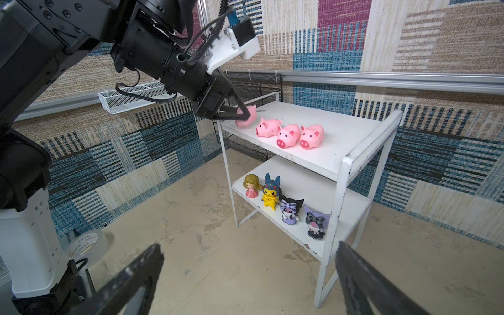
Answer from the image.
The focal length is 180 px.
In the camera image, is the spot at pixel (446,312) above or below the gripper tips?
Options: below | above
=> below
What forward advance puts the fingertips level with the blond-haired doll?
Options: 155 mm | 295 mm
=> 295 mm
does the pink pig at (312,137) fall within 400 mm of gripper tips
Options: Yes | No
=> Yes
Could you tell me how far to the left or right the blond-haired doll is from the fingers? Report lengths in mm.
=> Right by 9 mm
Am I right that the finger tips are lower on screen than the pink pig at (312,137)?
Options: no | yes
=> yes
